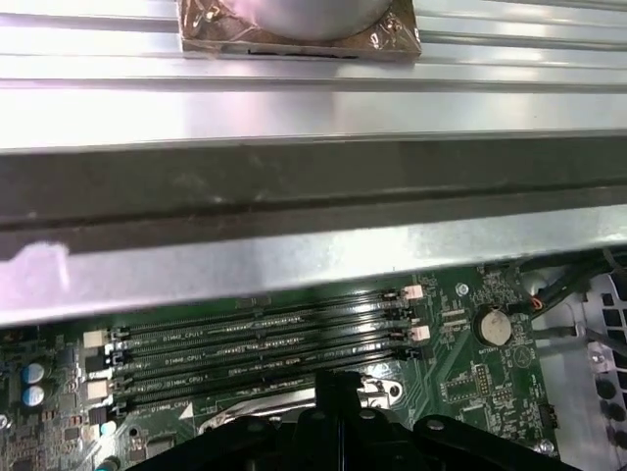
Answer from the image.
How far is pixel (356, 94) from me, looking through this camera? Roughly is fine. It's 26 cm away.
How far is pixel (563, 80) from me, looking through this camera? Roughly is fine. It's 30 cm away.
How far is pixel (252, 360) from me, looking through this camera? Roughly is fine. It's 19 cm away.
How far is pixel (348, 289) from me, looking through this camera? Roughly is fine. It's 20 cm away.
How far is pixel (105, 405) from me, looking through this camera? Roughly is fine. It's 16 cm away.
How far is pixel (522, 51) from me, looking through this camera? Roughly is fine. It's 30 cm away.
